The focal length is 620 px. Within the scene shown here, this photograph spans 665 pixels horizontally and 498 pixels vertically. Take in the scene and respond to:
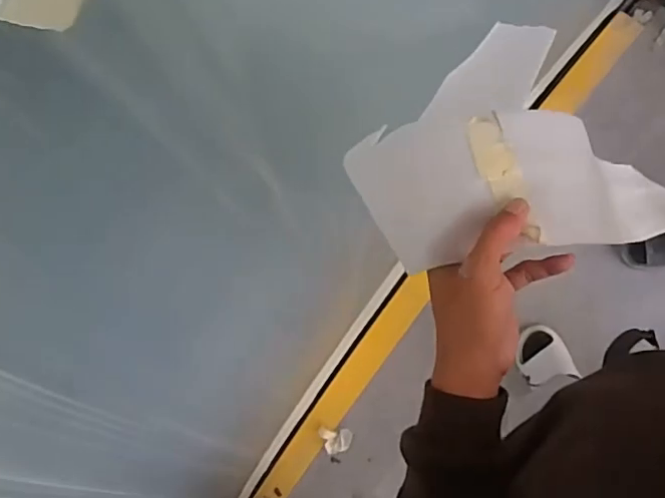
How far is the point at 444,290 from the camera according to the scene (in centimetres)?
40.1

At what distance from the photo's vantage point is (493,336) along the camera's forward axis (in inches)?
15.32

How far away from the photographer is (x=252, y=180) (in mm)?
772

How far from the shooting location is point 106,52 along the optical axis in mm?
487

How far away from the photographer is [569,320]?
1243mm

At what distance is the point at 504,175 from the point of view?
404 millimetres

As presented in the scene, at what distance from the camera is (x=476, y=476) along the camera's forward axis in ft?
1.314

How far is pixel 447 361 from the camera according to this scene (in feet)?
1.303
